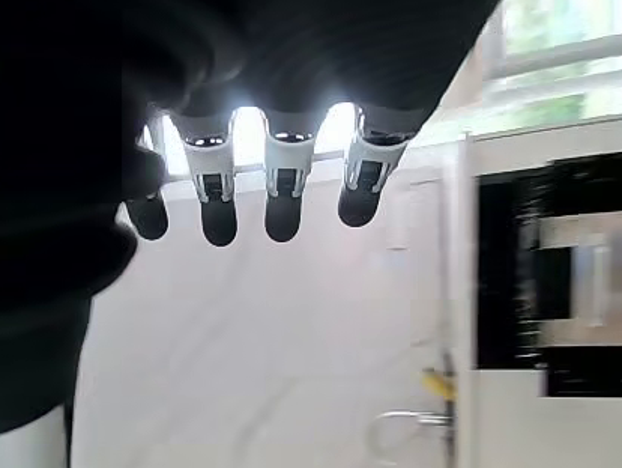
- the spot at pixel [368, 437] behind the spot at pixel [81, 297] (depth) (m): 1.762
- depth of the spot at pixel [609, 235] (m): 1.013
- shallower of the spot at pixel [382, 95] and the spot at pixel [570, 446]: spot at pixel [382, 95]
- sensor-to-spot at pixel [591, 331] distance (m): 1.036
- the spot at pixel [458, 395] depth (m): 1.347
